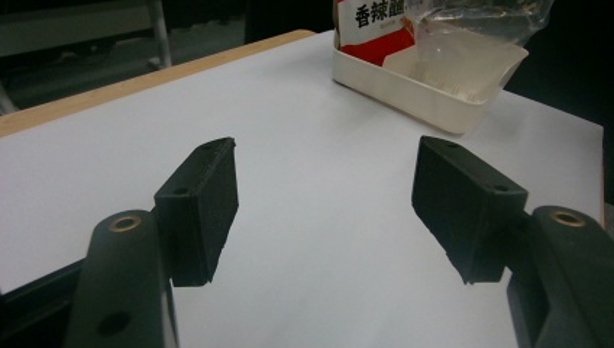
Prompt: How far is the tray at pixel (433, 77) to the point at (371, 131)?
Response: 19.0 cm.

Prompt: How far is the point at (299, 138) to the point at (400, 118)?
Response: 15.4 cm.

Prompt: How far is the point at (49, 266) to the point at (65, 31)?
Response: 161.3 cm.

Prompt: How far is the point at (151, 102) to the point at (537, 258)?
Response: 40.7 cm.

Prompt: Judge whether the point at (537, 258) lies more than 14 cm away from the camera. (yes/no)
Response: No.

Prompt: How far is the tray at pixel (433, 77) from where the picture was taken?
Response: 49.8 cm.

